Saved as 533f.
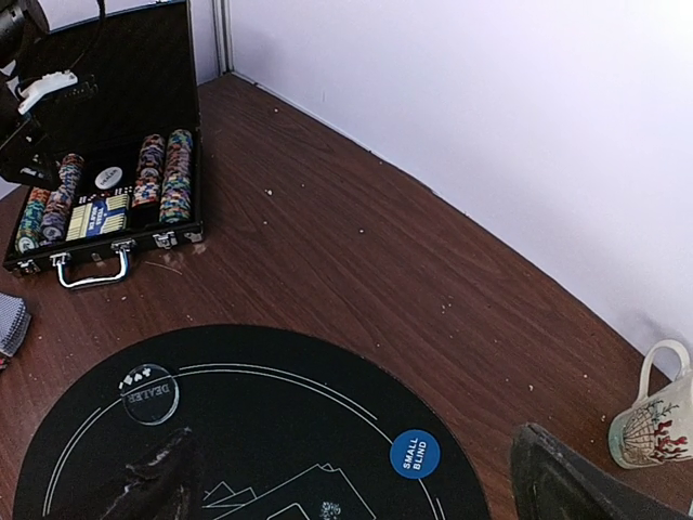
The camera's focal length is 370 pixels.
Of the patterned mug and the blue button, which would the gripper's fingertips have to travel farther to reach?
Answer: the patterned mug
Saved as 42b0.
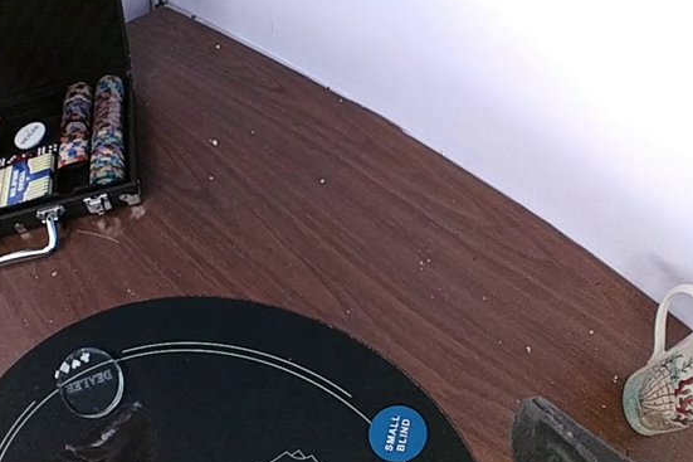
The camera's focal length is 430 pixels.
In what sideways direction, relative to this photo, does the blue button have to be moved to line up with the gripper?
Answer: left
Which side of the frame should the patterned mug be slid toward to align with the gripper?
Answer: left
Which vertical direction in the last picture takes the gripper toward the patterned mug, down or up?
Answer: down
